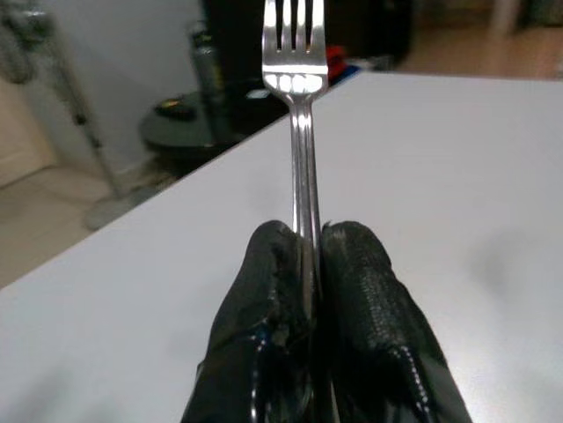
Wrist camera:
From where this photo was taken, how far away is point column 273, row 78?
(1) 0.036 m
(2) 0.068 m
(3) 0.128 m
3
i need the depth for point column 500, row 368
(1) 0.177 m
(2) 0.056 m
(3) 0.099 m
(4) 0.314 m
1
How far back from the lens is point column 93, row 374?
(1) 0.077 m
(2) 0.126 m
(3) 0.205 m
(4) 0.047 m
3
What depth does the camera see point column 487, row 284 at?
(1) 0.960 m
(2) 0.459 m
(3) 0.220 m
3
